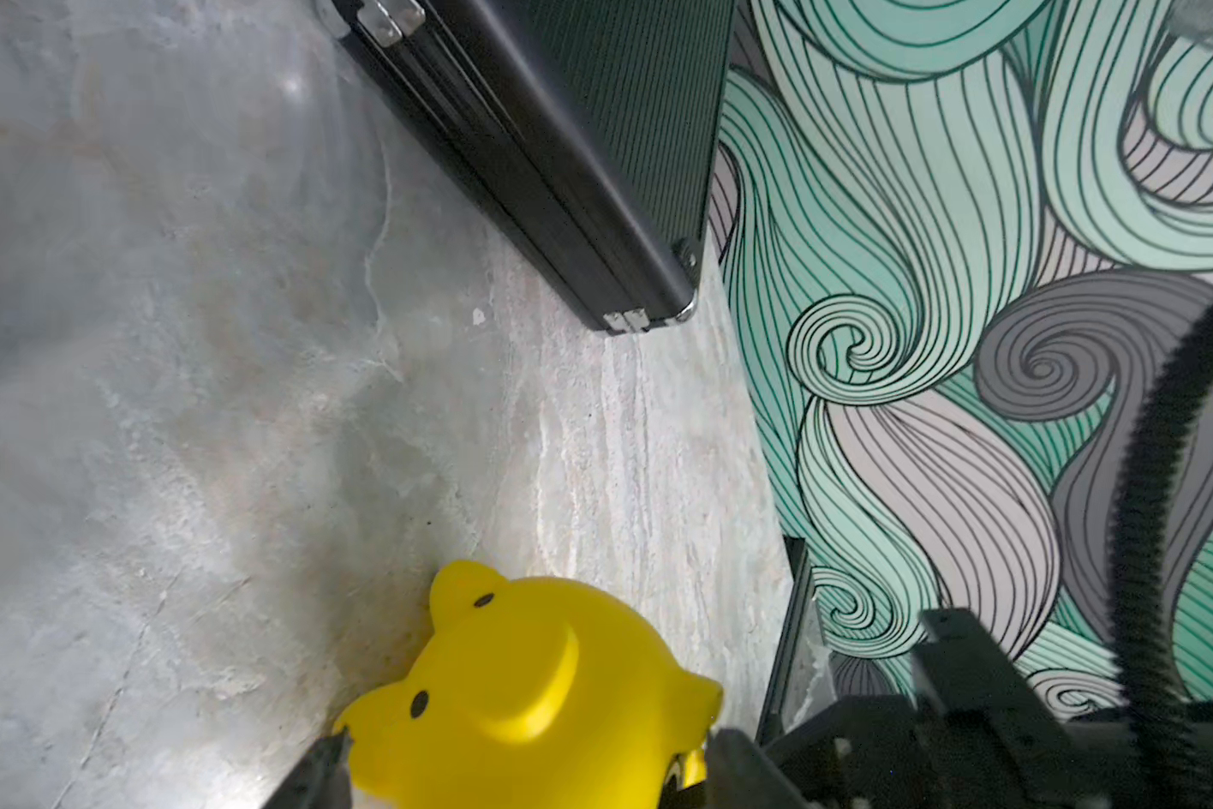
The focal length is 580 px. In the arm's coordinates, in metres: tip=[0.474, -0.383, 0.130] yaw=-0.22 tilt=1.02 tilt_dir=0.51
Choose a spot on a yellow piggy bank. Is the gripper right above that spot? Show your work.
Yellow piggy bank: pixel (519, 746)
Going straight down, the gripper lands at: (219, 646)
Offset right in the picture ≈ 0.053 m
Offset up in the picture ≈ -0.025 m
Picture right, in the arm's axes = (cos(yaw), sin(yaw)) = (cos(-0.22), sin(-0.22)) = (0.976, -0.218)
Picture up, in the arm's axes = (-sin(yaw), cos(yaw)) = (0.218, 0.976)
Move = offset right × picture right + offset up × picture up = 0.053 × (0.976, -0.218) + (-0.025) × (0.218, 0.976) = (0.046, -0.036) m
Goal = tip + move = (0.474, -0.383) + (0.046, -0.036) = (0.520, -0.419) m
Distance to move = √(0.046² + (-0.036)²) = 0.058 m
Lined up (within 0.02 m)? 0.058 ≥ 0.02, so no
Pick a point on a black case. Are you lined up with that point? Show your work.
Black case: pixel (536, 18)
Going straight down, the gripper lands at: (219, 646)
Offset right in the picture ≈ 0.068 m
Offset up in the picture ≈ 0.201 m
Picture right, in the arm's axes = (cos(yaw), sin(yaw)) = (cos(-0.22), sin(-0.22)) = (0.976, -0.218)
Picture up, in the arm's axes = (-sin(yaw), cos(yaw)) = (0.218, 0.976)
Move = offset right × picture right + offset up × picture up = 0.068 × (0.976, -0.218) + 0.201 × (0.218, 0.976) = (0.110, 0.181) m
Goal = tip + move = (0.474, -0.383) + (0.110, 0.181) = (0.584, -0.202) m
Distance to move = √(0.110² + 0.181²) = 0.212 m
Lined up (within 0.02 m)? 0.212 ≥ 0.02, so no
